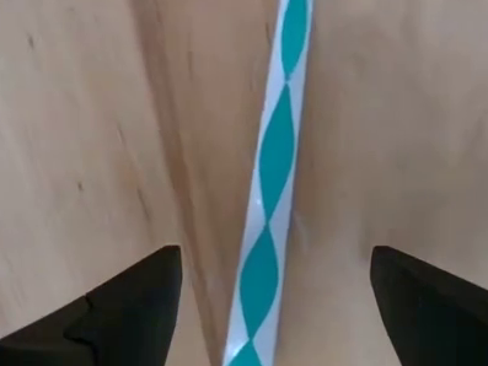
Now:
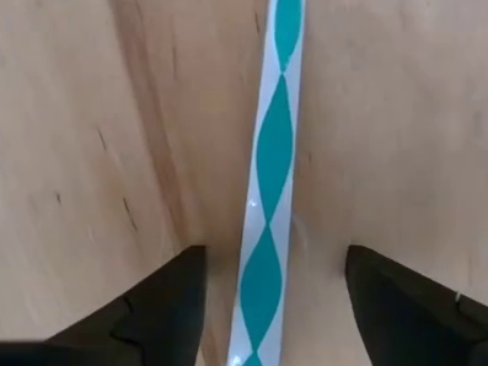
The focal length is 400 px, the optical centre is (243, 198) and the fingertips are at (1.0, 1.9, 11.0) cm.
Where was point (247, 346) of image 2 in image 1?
[243, 334]
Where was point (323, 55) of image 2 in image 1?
[329, 64]
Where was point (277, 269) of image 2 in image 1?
[275, 263]
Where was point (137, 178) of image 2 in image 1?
[151, 172]
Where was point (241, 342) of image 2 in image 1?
[238, 330]
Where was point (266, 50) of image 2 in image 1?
[272, 61]
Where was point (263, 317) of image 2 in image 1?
[260, 307]
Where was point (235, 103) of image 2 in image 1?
[243, 108]
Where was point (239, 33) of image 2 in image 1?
[250, 43]
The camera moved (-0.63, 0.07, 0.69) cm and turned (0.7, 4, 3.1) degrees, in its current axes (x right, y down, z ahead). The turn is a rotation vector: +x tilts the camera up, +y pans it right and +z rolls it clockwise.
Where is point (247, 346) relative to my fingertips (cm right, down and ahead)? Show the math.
Match in image 1: (243, 334)
Lens distortion: small
Corrected for the turn = (243, 334) rotated by (-0.7, -4, -3.1) degrees = (223, 340)
Parallax in x = 223 - 247 = -24 px
Pixels from centre = 223 - 243 = -20 px
Depth = (focal length · move right - pixels from centre · move ahead) / parallax = (400 · (-0.63) - (-20) · 0.69) / (-24) = (-252 - (-13.8)) / (-24) = -238.2 / (-24) = 9.9 cm
Right of the camera = (x - centre x) · depth / focal length = (247 - 243) · 9.9 / 400 = 0.1 cm
Down from the camera = (y - centre y) · depth / focal length = (346 - 198) · 9.9 / 400 = 3.7 cm
Offset = (right, down, depth) - fingertips = (0.1, 3.7, 9.9) - (1.0, 1.9, 11.0) = (-0.9, 1.8, -1.1) cm
Would the fingertips close on that exact spot? maybe
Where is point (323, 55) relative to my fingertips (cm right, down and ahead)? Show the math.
Match in image 1: (329, 64)
Lens distortion: small
Corrected for the turn = (329, 64) rotated by (-0.7, -4, -3.1) degrees = (293, 67)
Parallax in x = 293 - 323 = -30 px
Pixels from centre = 293 - 243 = 50 px
Depth = (focal length · move right - pixels from centre · move ahead) / parallax = (400 · (-0.63) - 50 · 0.69) / (-30) = (-252 - 34.5) / (-30) = -286.5 / (-30) = 9.6 cm
Right of the camera = (x - centre x) · depth / focal length = (323 - 243) · 9.6 / 400 = 1.9 cm
Down from the camera = (y - centre y) · depth / focal length = (55 - 198) · 9.6 / 400 = -3.4 cm
Offset = (right, down, depth) - fingertips = (1.9, -3.4, 9.6) - (1.0, 1.9, 11.0) = (0.9, -5.3, -1.4) cm
Would the fingertips close on that exact spot? no
